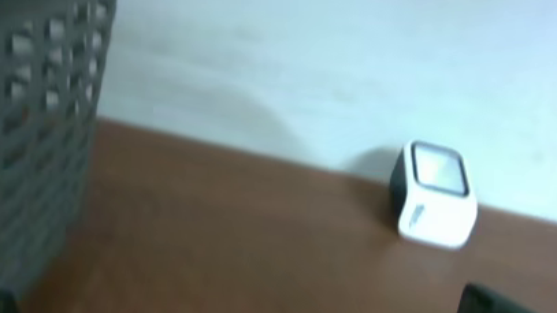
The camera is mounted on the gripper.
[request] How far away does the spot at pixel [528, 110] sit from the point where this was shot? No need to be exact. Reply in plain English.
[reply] 65 cm or so.
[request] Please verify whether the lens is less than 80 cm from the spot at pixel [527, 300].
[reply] Yes
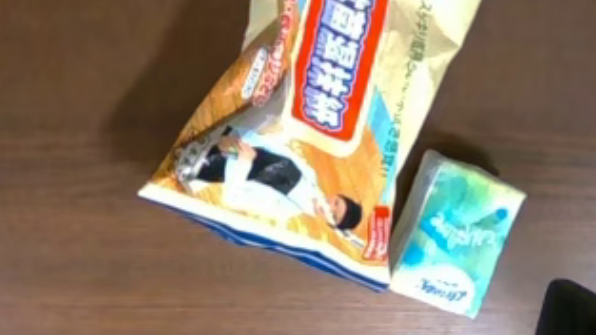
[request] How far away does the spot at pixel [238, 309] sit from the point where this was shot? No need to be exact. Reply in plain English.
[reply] 35 cm or so.
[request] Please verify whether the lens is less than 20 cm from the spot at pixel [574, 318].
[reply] Yes
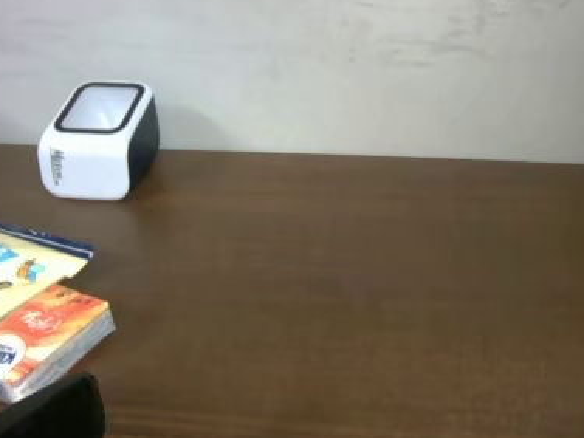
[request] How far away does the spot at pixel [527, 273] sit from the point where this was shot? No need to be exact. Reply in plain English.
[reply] 40 cm or so.
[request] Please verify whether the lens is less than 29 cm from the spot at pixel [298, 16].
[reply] No
